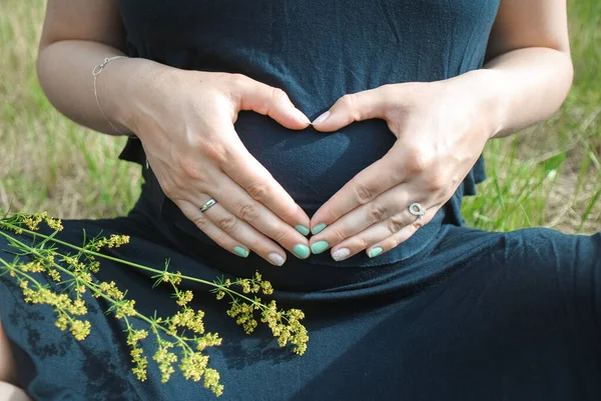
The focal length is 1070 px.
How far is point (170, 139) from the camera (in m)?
0.759
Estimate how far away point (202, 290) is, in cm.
78.5
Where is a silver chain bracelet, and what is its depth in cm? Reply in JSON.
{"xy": [95, 75], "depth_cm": 82.5}
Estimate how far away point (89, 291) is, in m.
0.748
